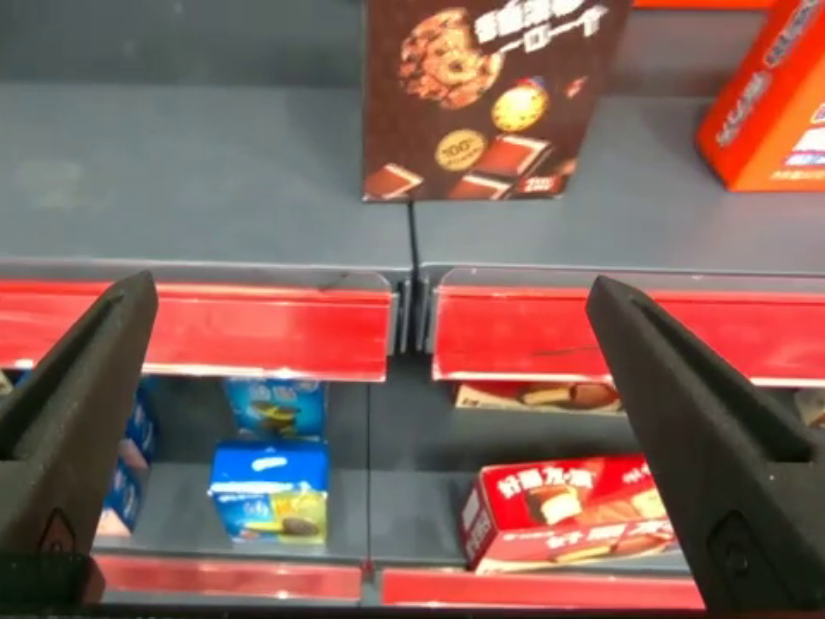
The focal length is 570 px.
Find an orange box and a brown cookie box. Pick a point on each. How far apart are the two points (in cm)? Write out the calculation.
Orange box: pixel (803, 95), depth ≈ 21.5 cm
Brown cookie box: pixel (483, 95), depth ≈ 21.1 cm
Difference in the image plane ≈ 12.5 cm
Depth difference = 21.5 − 21.1 = 0.4 cm
Distance = √(difference in the image plane² + depth difference²) = √(12.5² + 0.4²) = 12.5 cm
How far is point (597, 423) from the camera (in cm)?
61.6
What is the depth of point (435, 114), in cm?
21.7
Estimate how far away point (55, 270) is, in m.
0.24
